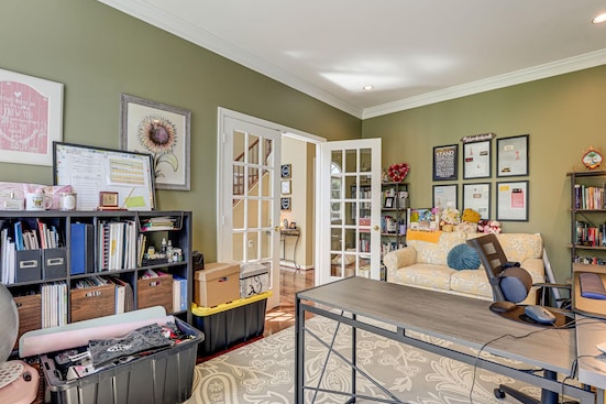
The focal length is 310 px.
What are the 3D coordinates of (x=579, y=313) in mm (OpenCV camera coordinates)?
(1064, 430, 1177)

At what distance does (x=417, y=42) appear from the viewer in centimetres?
304

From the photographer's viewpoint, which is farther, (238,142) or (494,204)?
(494,204)

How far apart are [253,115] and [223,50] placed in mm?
660

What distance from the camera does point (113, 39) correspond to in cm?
238

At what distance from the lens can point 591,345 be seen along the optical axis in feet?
2.89

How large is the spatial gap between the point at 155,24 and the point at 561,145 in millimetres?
4275

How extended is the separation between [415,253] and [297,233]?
260cm

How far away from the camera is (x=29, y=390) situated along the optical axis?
1385 millimetres

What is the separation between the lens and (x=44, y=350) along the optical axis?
1.65 meters

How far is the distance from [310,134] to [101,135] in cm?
245

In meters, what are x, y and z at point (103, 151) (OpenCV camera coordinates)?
(-1.43, -0.36, 2.26)

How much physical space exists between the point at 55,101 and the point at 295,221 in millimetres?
4543

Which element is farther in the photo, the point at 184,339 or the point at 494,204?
the point at 494,204

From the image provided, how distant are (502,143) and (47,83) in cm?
452

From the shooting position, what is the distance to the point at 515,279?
1551 mm

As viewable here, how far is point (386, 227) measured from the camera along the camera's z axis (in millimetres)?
4638

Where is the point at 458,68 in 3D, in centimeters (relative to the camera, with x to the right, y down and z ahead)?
(177, -151, 360)

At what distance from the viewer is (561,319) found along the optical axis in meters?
1.16

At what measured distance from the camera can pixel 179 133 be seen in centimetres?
274

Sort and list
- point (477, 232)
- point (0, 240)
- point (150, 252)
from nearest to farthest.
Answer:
1. point (0, 240)
2. point (150, 252)
3. point (477, 232)

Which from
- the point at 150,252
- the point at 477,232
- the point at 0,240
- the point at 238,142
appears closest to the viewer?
the point at 0,240

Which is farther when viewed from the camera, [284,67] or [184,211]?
[284,67]
